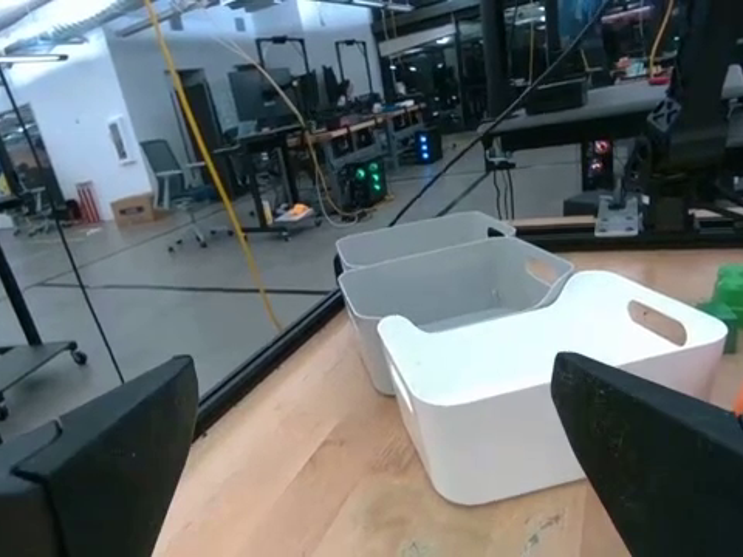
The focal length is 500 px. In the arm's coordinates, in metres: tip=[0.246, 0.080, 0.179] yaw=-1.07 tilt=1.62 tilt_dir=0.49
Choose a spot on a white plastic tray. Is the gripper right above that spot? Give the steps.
White plastic tray: at (471, 372)
Going straight down, the gripper lands: below the picture
Error right in the picture ≈ 0.078 m
Error up in the picture ≈ 0.259 m
Picture right, in the arm's axes = (cos(yaw), sin(yaw)) = (cos(-1.07), sin(-1.07)) = (0.480, -0.877)
Picture up, in the arm's axes = (-sin(yaw), cos(yaw)) = (0.877, 0.480)
Move = error right · picture right + error up · picture up = 0.078 · (0.480, -0.877) + 0.259 · (0.877, 0.480) = (0.265, 0.056) m
New position = tip + move = (0.246, 0.080) + (0.265, 0.056) = (0.511, 0.136) m
Distance to move = √(0.265² + 0.056²) = 0.271 m
Lined up (within 0.02 m)? 0.271 ≥ 0.02, so no
